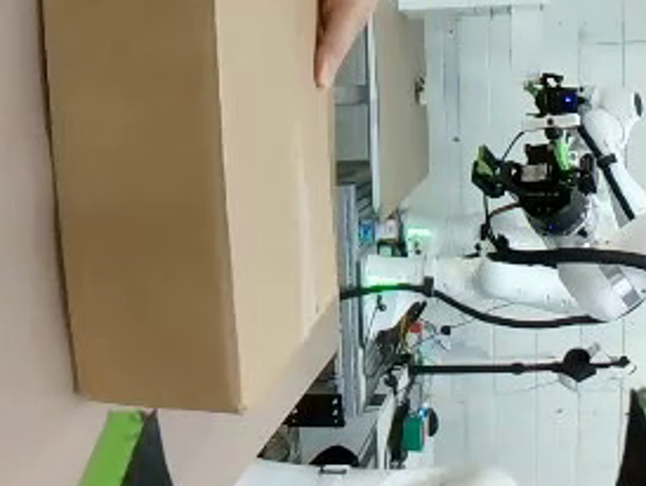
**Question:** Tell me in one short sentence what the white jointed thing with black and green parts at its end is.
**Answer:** It is a robot arm with a gripper.

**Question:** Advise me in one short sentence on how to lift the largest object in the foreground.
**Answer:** Support it from both sides with a firm, even grip, without squeezing hard enough to dent it.

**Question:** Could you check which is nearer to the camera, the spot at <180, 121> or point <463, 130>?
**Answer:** the spot at <180, 121>

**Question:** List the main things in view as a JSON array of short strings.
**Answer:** ["cardboard box", "human hand", "robot arms", "black cables", "tables", "white wall", "green and black gripper fingertip"]

